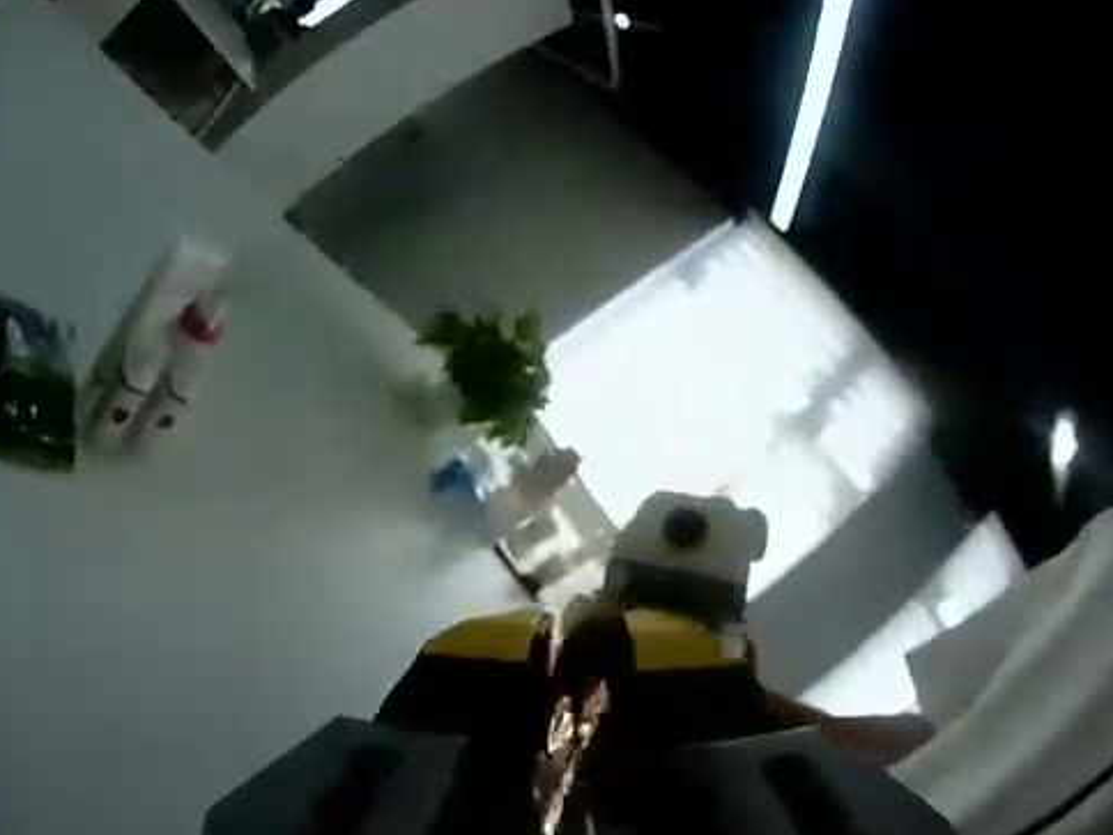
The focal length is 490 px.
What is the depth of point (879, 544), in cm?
218.2
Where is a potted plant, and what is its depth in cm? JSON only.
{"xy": [488, 366], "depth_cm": 116.0}
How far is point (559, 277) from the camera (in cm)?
272.5
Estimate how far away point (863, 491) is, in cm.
226.7
